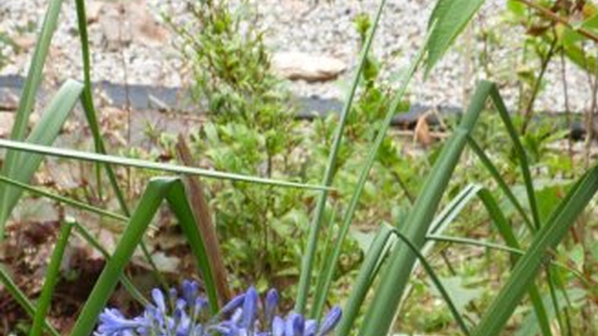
In this picture, how far from the camera is the stone at pixel <308, 66>?
Answer: 3.69 m
